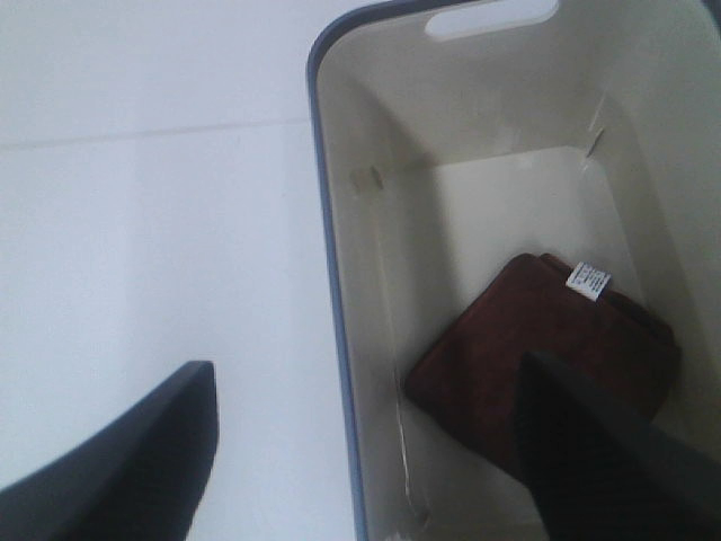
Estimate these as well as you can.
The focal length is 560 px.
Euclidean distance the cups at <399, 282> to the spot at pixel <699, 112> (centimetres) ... no cups visible
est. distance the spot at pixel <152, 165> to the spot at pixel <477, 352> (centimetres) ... 38.0
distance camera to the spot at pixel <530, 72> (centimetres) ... 43.0
